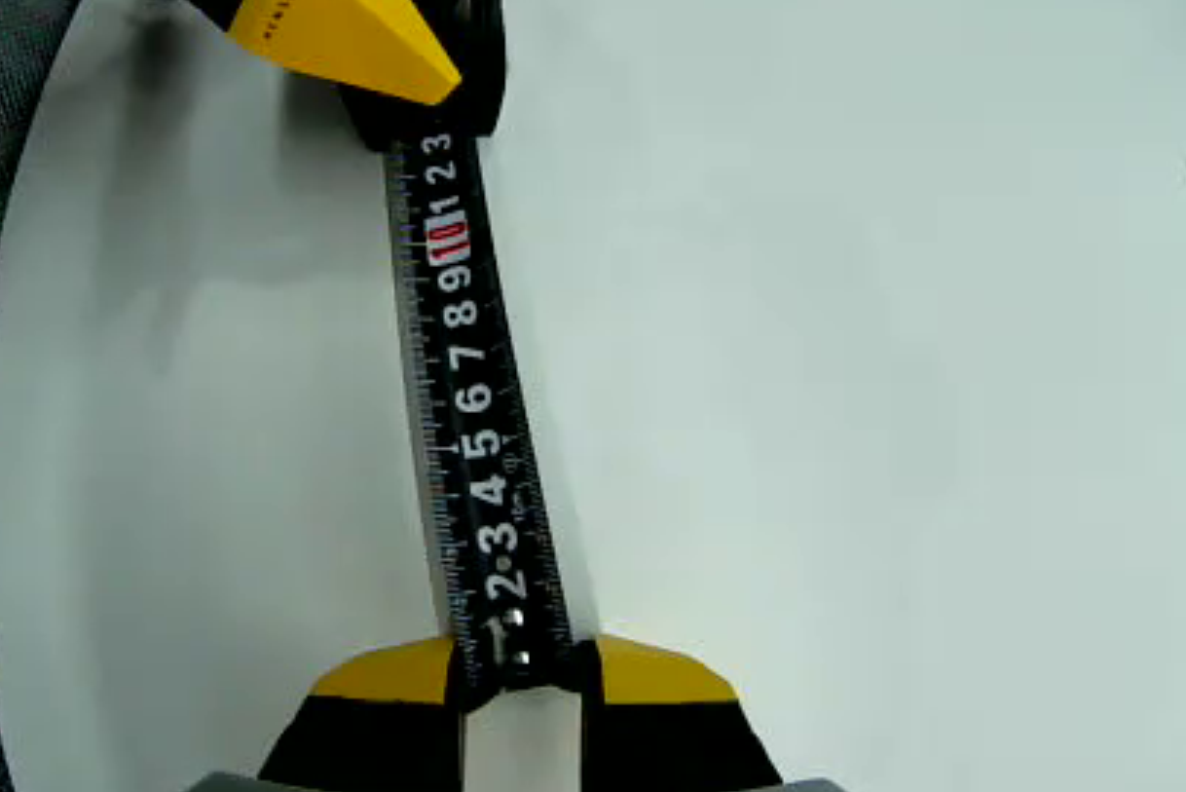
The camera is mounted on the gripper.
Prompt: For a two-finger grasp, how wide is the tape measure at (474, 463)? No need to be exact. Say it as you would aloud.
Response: Two centimetres

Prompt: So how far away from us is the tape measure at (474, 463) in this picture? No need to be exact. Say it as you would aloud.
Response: Twelve centimetres

